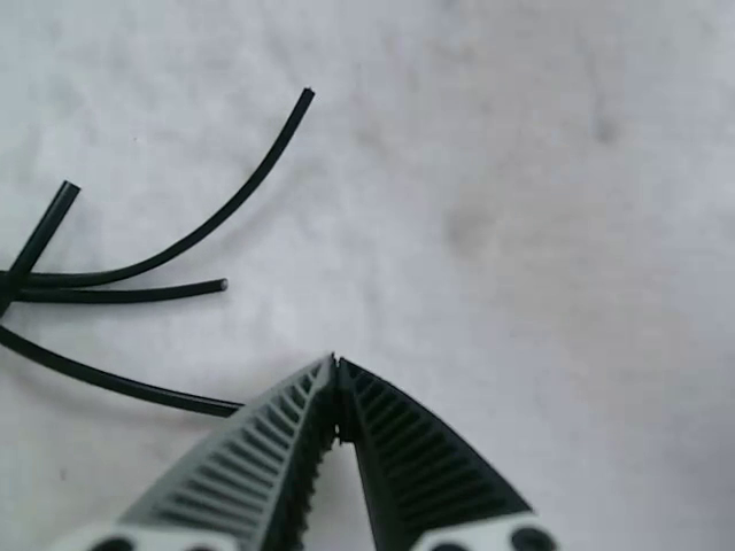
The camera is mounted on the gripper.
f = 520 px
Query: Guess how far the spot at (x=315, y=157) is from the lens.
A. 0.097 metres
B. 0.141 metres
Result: B.
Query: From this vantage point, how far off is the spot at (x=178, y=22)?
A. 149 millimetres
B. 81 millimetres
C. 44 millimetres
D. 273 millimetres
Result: A.
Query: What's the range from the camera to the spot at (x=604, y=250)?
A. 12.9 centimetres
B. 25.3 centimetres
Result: A.
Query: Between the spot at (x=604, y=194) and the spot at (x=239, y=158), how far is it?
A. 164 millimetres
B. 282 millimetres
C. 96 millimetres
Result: C.
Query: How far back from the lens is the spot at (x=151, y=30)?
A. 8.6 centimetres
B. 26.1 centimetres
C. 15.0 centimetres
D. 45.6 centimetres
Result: C.
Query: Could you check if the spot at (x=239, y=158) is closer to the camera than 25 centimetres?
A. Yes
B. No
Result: A.
